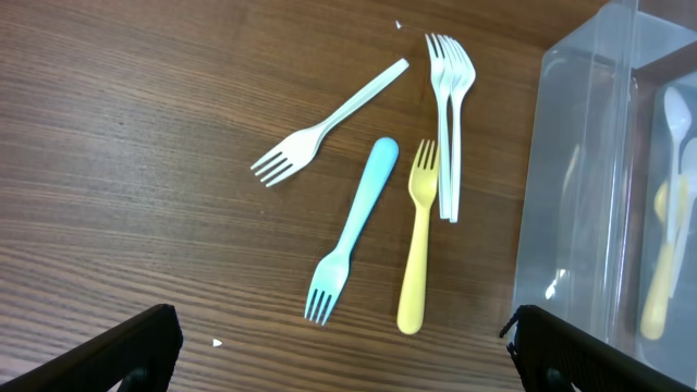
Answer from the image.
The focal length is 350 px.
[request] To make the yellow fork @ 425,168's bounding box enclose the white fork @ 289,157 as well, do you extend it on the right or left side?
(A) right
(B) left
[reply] B
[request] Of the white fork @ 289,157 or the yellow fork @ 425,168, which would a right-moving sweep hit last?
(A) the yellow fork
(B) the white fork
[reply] A
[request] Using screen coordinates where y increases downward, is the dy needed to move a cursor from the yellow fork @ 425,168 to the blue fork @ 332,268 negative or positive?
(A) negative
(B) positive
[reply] B
